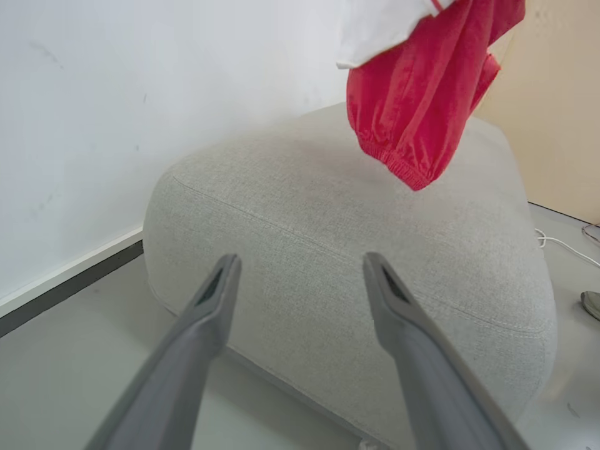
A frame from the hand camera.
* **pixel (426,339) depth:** 0.067 m.
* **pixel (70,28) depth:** 0.434 m.
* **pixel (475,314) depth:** 0.300 m.
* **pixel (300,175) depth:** 0.419 m.
